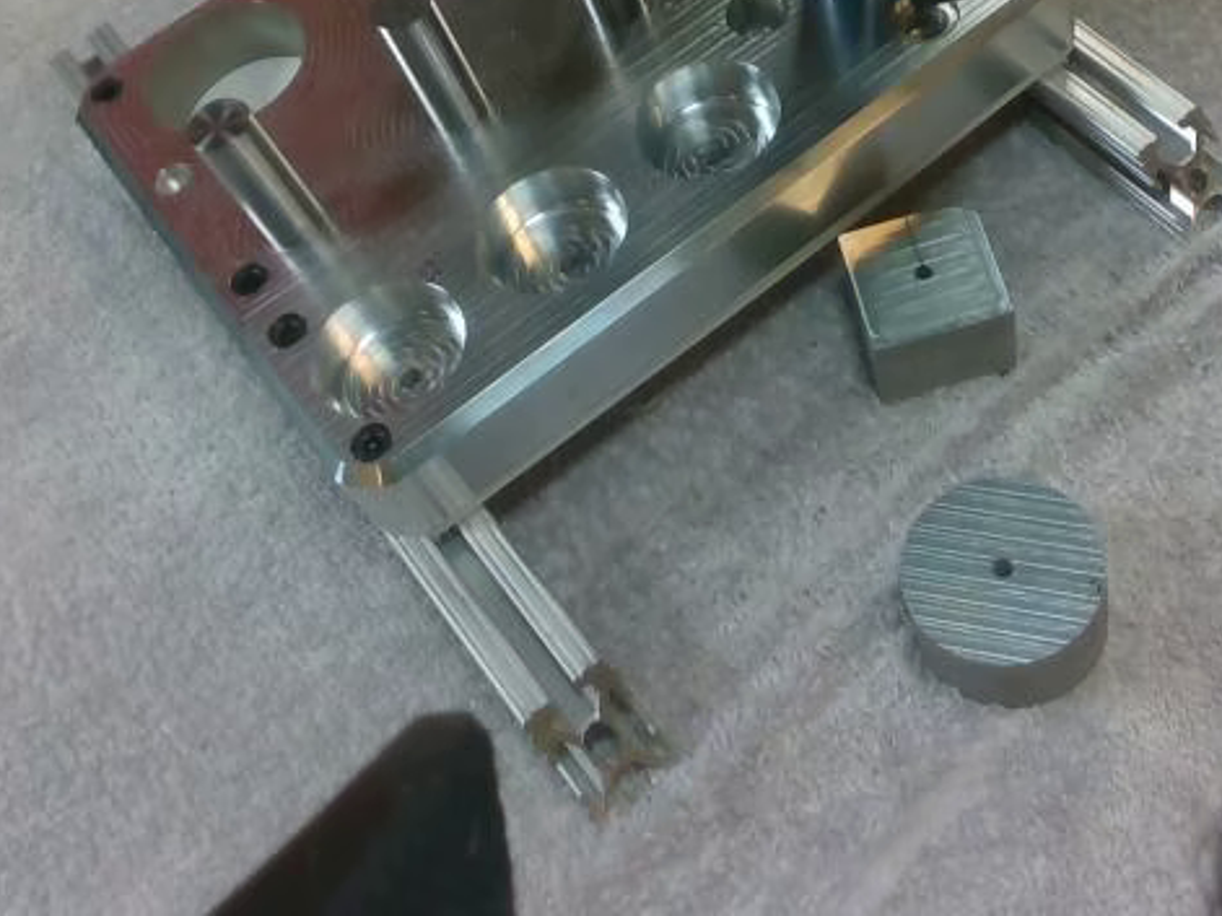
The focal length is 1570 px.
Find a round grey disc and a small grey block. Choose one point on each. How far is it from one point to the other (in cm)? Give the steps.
Round grey disc: pixel (1002, 559), depth ≈ 38.0 cm
Small grey block: pixel (935, 304), depth ≈ 42.1 cm
Gap across the image ≈ 6.3 cm
Depth gap = 42.1 - 38.0 = 4.1 cm
Distance = √(gap across the image² + depth gap²) = √(6.3² + 4.1²) = 7.5 cm
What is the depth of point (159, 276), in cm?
51.1
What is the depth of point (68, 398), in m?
0.491
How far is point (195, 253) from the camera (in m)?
0.436
